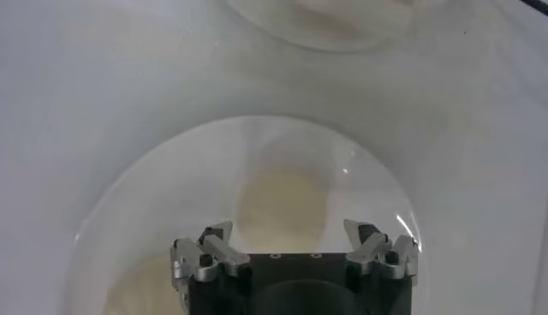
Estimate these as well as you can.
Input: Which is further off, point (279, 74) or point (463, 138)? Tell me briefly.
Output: Point (463, 138) lies farther out.
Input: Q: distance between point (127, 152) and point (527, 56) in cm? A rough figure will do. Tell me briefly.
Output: Best guess: 44 cm.
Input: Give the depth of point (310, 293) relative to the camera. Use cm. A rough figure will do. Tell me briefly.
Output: The camera is 13 cm from point (310, 293).
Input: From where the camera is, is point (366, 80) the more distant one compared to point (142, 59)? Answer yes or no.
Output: yes
